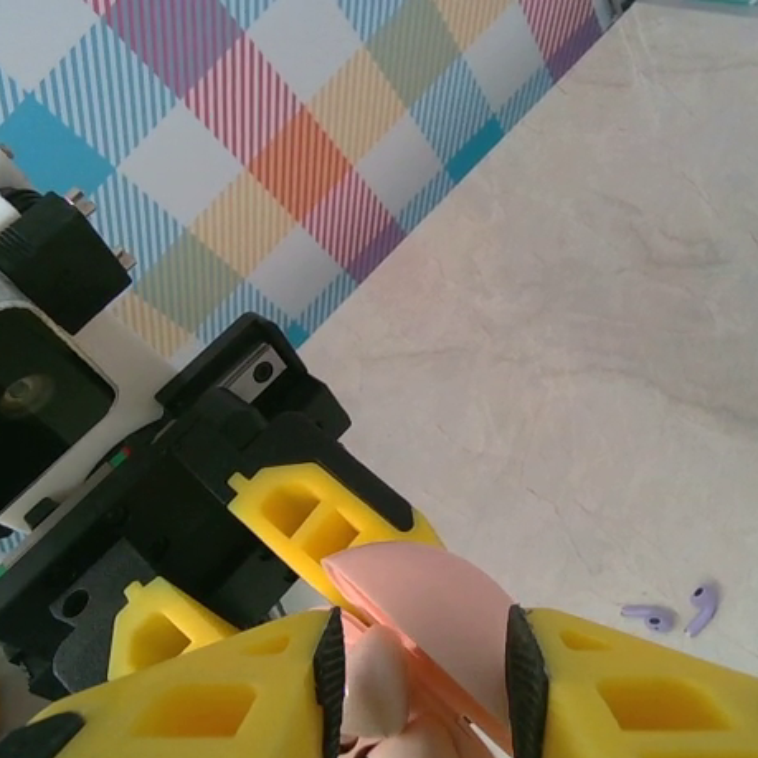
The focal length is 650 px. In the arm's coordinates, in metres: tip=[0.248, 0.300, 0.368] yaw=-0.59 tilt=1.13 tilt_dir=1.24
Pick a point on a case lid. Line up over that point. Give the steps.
Case lid: pixel (430, 615)
Spot straight below the gripper: (439, 650)
Error right in the image ≈ -0.001 m
Error up in the image ≈ 0.005 m
Image right, in the arm's axes = (cos(yaw), sin(yaw)) = (cos(-0.59), sin(-0.59)) = (0.831, -0.556)
Image up, in the arm's axes = (-sin(yaw), cos(yaw)) = (0.556, 0.831)
Move = error right · image right + error up · image up = -0.001 · (0.831, -0.556) + 0.005 · (0.556, 0.831) = (0.002, 0.005) m
New position = tip + move = (0.248, 0.300) + (0.002, 0.005) = (0.250, 0.305) m
Distance to move = √(0.002² + 0.005²) = 0.005 m
Lined up before moving (within 0.02 m)? 0.005 < 0.02, so yes
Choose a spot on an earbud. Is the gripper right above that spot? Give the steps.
Earbud: pixel (375, 686)
Spot straight below the gripper: (439, 650)
Error right in the image ≈ -0.012 m
Error up in the image ≈ -0.003 m
Image right, in the arm's axes = (cos(yaw), sin(yaw)) = (cos(-0.59), sin(-0.59)) = (0.831, -0.556)
Image up, in the arm's axes = (-sin(yaw), cos(yaw)) = (0.556, 0.831)
Move = error right · image right + error up · image up = -0.012 · (0.831, -0.556) + (-0.003) · (0.556, 0.831) = (-0.012, 0.004) m
New position = tip + move = (0.248, 0.300) + (-0.012, 0.004) = (0.236, 0.304) m
Distance to move = √((-0.012)² + 0.004²) = 0.013 m
Lined up (within 0.02 m)? 0.013 < 0.02, so yes
